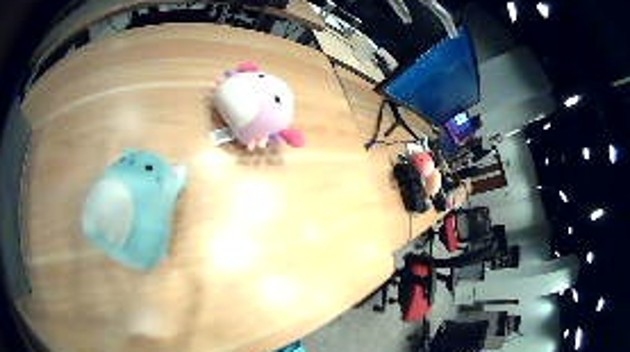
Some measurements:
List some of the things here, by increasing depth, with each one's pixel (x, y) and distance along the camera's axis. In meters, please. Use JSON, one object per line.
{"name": "pink plush toy", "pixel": [258, 105], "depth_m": 0.208}
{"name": "red office chair", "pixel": [417, 280], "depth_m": 0.815}

